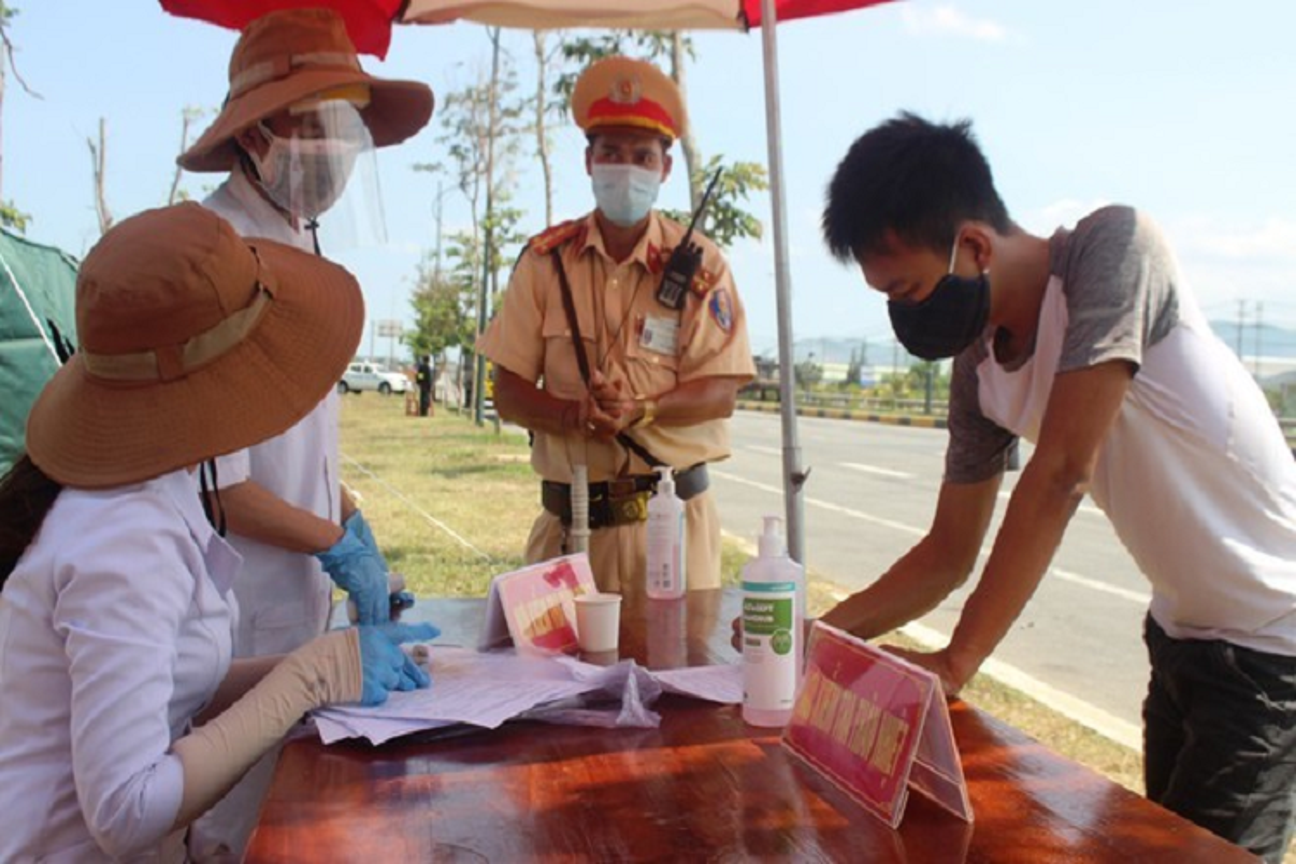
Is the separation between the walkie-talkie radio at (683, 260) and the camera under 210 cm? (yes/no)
No.

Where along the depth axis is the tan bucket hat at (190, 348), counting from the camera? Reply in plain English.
Roughly 190 cm from the viewpoint.

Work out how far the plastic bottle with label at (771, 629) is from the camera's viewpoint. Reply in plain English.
Around 197 cm.

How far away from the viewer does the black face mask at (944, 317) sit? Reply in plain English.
The depth is 209 cm.

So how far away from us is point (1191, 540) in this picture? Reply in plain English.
Its depth is about 204 cm.

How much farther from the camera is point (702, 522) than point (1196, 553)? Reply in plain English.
Around 106 cm deeper.

